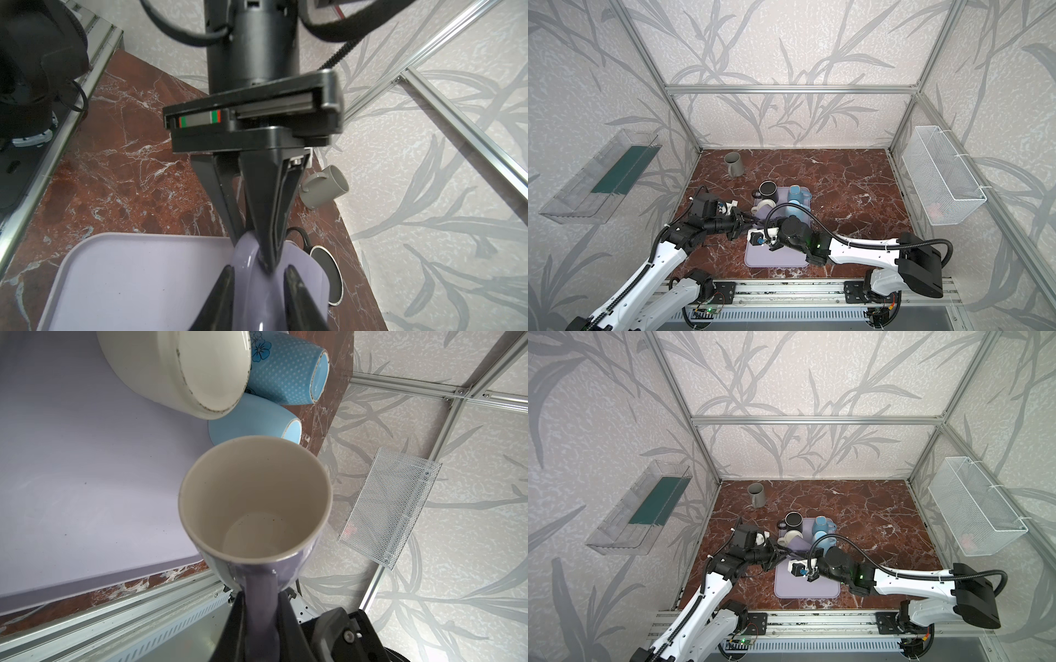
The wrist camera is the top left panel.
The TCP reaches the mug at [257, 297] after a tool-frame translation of 0.0 inches to the right, 0.8 inches down and 0.0 inches back.
